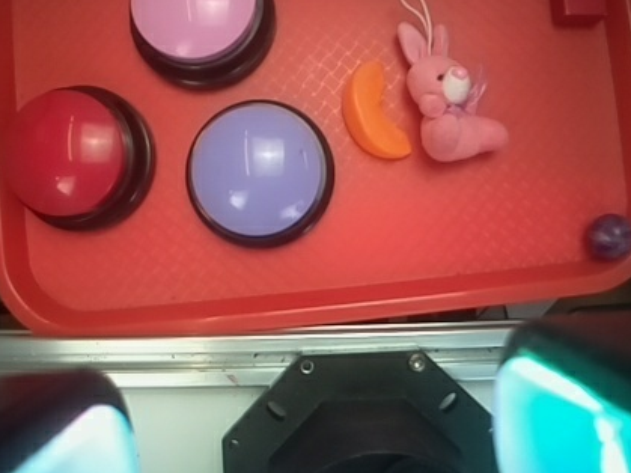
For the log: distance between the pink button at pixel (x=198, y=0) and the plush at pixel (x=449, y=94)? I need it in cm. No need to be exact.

15 centimetres

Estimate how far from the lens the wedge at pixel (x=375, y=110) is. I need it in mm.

288 millimetres

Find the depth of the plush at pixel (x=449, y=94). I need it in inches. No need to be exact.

10 inches

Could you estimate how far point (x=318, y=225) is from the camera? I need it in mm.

301 millimetres

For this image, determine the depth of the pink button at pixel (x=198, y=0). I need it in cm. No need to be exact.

27 centimetres

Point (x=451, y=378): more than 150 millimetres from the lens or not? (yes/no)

yes

